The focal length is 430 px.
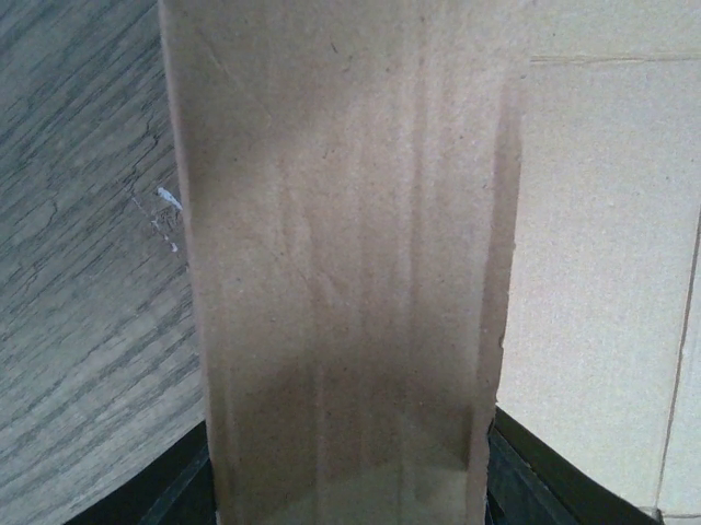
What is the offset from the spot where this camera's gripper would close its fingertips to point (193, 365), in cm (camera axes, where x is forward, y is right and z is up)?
(6.9, -6.3, -0.4)

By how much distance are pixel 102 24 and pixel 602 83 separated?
167 millimetres

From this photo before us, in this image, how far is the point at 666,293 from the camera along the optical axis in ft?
0.510

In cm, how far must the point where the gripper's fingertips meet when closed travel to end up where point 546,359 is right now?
9.8

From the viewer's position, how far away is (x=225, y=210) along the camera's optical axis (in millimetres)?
59

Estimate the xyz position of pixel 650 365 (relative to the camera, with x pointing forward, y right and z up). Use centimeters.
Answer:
(16.1, 11.2, -3.8)

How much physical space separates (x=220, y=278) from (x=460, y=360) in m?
0.039

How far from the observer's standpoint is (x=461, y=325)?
0.220 feet

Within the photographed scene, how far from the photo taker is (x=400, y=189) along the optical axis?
0.060 meters

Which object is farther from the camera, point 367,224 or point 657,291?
point 657,291

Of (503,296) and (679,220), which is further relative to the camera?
(679,220)

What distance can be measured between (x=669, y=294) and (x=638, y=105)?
6.9 centimetres

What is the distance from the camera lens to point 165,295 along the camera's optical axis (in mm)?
159

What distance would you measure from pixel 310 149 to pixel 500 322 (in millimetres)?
39

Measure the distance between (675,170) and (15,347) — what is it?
0.251 meters

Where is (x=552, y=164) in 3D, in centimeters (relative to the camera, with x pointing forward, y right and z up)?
(14.7, 6.8, 3.5)

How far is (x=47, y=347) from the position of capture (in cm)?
16.4

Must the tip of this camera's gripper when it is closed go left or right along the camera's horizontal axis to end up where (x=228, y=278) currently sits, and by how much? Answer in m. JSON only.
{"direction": "left", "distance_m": 0.019}

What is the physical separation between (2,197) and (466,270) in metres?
0.170

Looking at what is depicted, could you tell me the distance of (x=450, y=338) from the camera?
0.221 ft

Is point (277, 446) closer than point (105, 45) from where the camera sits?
Yes

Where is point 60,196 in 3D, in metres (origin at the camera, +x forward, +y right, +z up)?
(0.152, -0.105, 0.025)

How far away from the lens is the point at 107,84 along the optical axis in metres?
0.144

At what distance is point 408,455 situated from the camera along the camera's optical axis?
0.072 metres

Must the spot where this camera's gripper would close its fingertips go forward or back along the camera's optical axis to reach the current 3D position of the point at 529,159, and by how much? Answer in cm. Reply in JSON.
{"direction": "forward", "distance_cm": 5.2}
